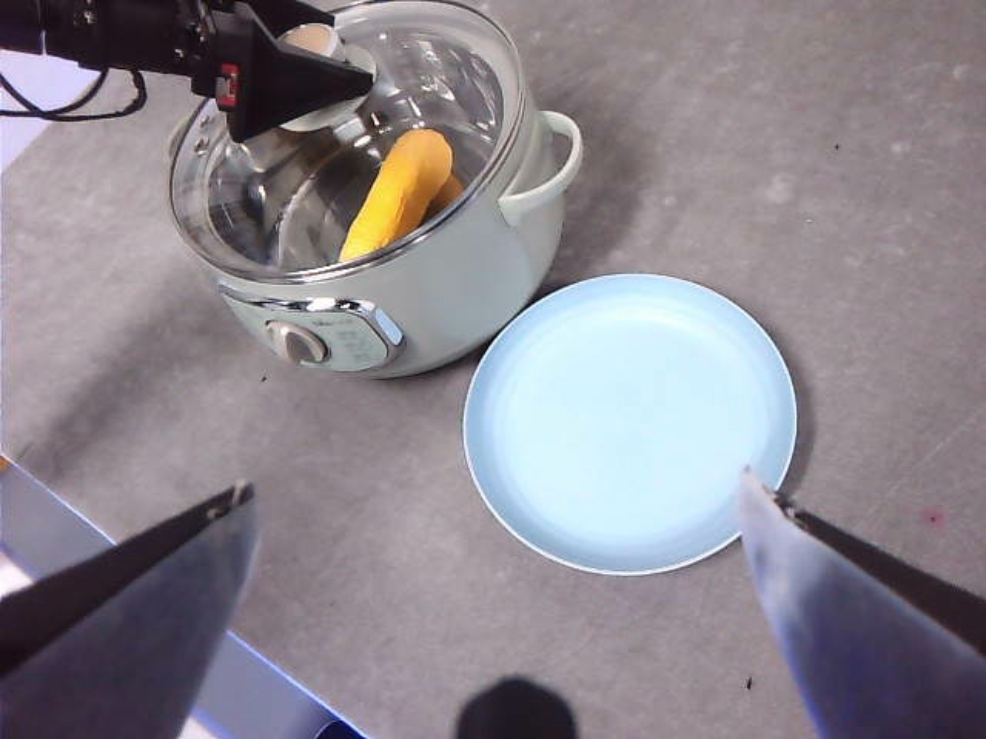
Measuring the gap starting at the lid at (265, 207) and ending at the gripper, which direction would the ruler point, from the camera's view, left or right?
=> right
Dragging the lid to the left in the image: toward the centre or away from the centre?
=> away from the centre
